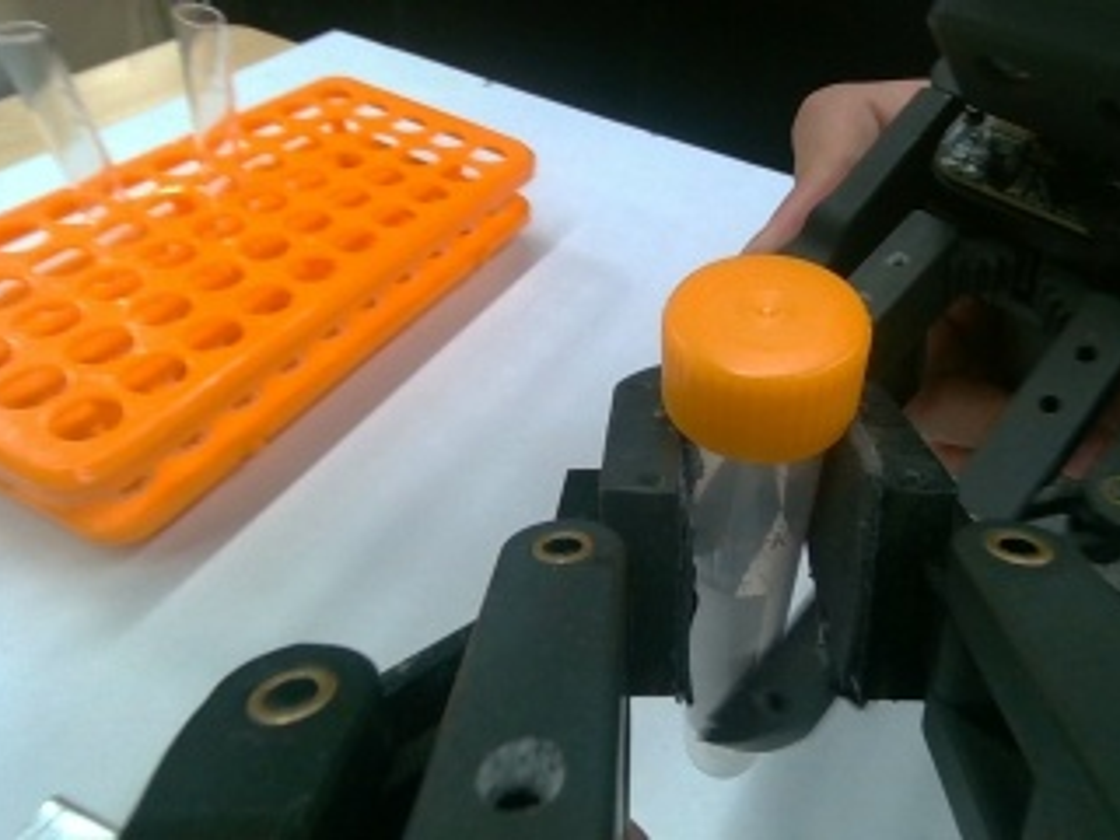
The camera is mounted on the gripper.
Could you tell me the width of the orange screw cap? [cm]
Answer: 2.1 cm
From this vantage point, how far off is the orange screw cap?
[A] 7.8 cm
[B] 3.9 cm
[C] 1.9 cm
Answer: A
